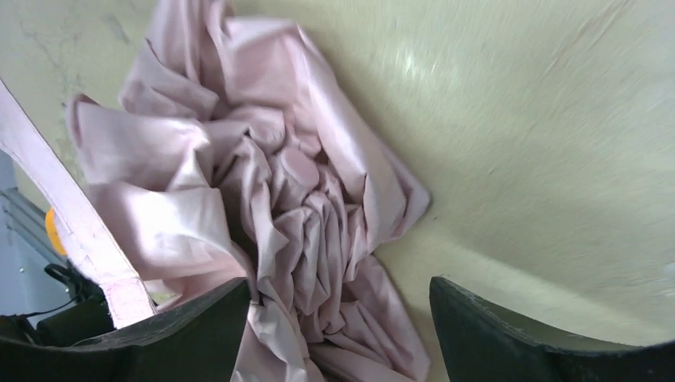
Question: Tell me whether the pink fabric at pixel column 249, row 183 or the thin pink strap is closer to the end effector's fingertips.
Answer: The pink fabric.

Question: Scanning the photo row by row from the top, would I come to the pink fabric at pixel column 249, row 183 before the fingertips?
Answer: Yes.

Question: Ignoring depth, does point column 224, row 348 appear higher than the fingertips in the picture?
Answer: No.

